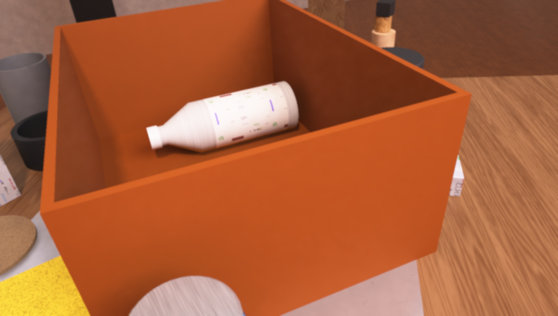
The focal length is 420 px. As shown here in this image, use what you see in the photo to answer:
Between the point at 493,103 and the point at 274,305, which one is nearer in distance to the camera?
the point at 274,305

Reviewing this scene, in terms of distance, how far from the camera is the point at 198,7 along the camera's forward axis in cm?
58.6

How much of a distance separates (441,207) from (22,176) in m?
0.52

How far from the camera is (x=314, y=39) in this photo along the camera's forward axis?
51.7 cm

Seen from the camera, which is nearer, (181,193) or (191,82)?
(181,193)

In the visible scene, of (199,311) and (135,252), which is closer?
(199,311)

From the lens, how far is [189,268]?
0.29 meters

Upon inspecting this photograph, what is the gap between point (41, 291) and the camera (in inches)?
14.22

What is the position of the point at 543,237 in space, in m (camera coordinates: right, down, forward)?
(0.265, 0.080, 0.418)

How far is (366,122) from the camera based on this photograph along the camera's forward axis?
28.8 cm

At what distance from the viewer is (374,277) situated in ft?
1.27

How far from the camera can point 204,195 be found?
0.26 m

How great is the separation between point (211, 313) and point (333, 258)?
0.490 feet

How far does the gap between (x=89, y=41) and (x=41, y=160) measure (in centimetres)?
17.1

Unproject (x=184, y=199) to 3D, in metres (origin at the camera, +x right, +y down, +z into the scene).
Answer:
(-0.059, 0.026, 0.258)

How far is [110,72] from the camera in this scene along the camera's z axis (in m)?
0.58

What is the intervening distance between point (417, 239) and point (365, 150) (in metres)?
0.14
